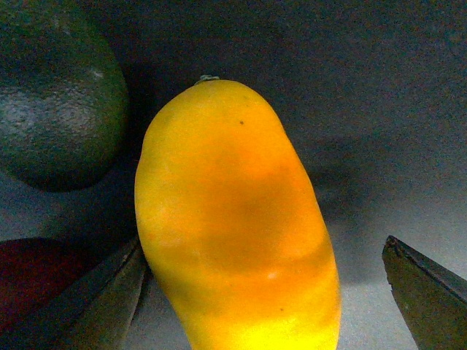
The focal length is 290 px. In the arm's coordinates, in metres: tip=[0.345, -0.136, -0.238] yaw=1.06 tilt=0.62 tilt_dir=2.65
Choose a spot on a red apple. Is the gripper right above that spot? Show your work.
Red apple: pixel (29, 278)
Where the gripper would land: (256, 243)
Offset right in the image ≈ -0.069 m
Offset up in the image ≈ -0.009 m
Image right, in the arm's axes = (cos(yaw), sin(yaw)) = (cos(1.06), sin(1.06)) = (0.489, 0.872)
Image up, in the arm's axes = (-sin(yaw), cos(yaw)) = (-0.872, 0.489)
Move = offset right × image right + offset up × image up = -0.069 × (0.489, 0.872) + (-0.009) × (-0.872, 0.489) = (-0.026, -0.065) m
Goal = tip + move = (0.345, -0.136) + (-0.026, -0.065) = (0.319, -0.201) m
Length of the move = √((-0.026)² + (-0.065)²) = 0.070 m
Lined up (within 0.02 m)? 0.070 ≥ 0.02, so no
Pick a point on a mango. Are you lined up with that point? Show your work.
Mango: pixel (234, 219)
Where the gripper would land: (256, 243)
Offset right in the image ≈ -0.008 m
Offset up in the image ≈ 0.009 m
Image right, in the arm's axes = (cos(yaw), sin(yaw)) = (cos(1.06), sin(1.06)) = (0.489, 0.872)
Image up, in the arm's axes = (-sin(yaw), cos(yaw)) = (-0.872, 0.489)
Move = offset right × image right + offset up × image up = -0.008 × (0.489, 0.872) + 0.009 × (-0.872, 0.489) = (-0.012, -0.003) m
Goal = tip + move = (0.345, -0.136) + (-0.012, -0.003) = (0.333, -0.139) m
Length of the move = √((-0.012)² + (-0.003)²) = 0.012 m
Lined up (within 0.02 m)? 0.012 < 0.02, so yes
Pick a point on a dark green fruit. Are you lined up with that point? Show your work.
Dark green fruit: pixel (55, 94)
Where the gripper would land: (256, 243)
Offset right in the image ≈ -0.063 m
Offset up in the image ≈ 0.046 m
Image right, in the arm's axes = (cos(yaw), sin(yaw)) = (cos(1.06), sin(1.06)) = (0.489, 0.872)
Image up, in the arm's axes = (-sin(yaw), cos(yaw)) = (-0.872, 0.489)
Move = offset right × image right + offset up × image up = -0.063 × (0.489, 0.872) + 0.046 × (-0.872, 0.489) = (-0.071, -0.032) m
Goal = tip + move = (0.345, -0.136) + (-0.071, -0.032) = (0.274, -0.168) m
Length of the move = √((-0.071)² + (-0.032)²) = 0.078 m
Lined up (within 0.02 m)? 0.078 ≥ 0.02, so no
